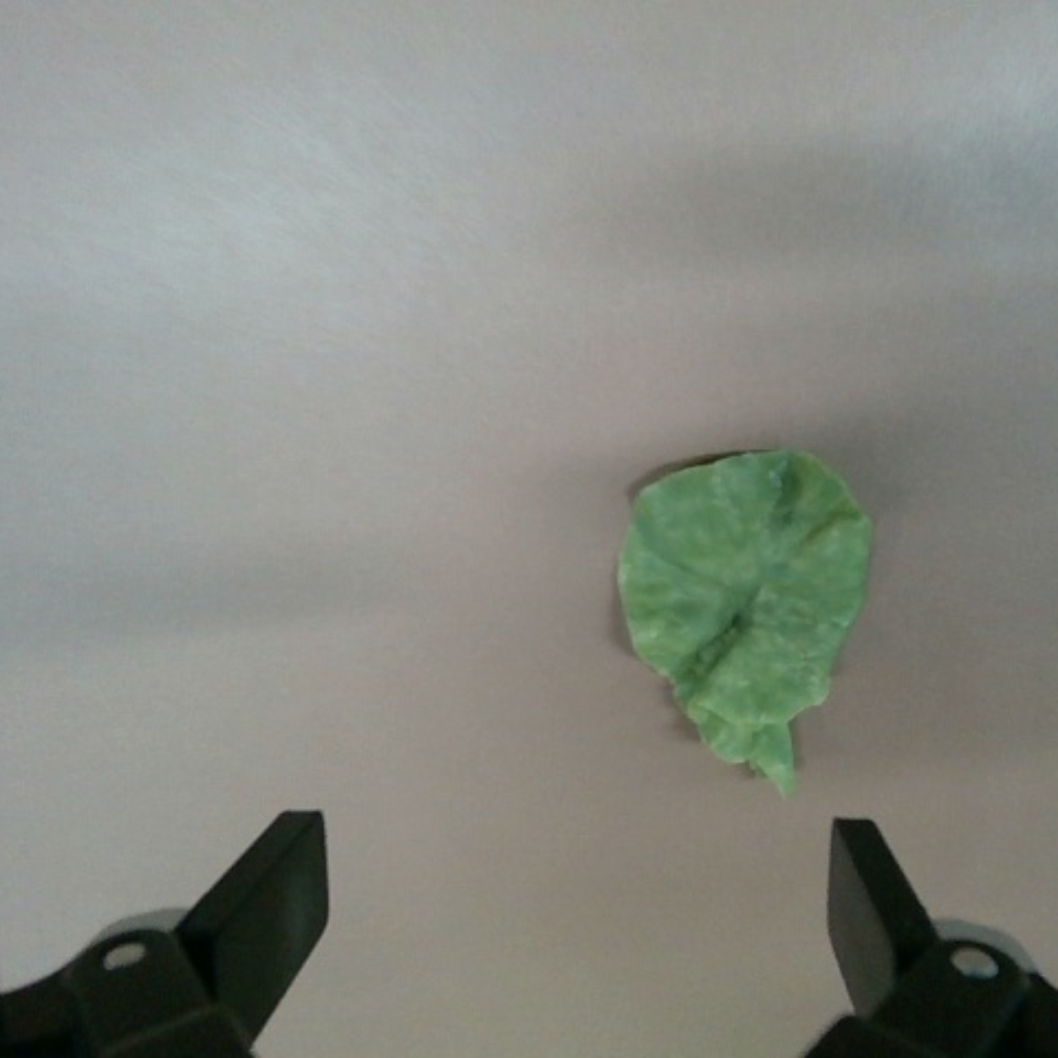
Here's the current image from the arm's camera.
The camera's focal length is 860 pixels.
**Question:** the crinkled green lettuce broader than 50 mm
**Answer:** yep

**Question:** Let me know the depth of the crinkled green lettuce. Measure in millimetres.
**Answer:** 341 mm

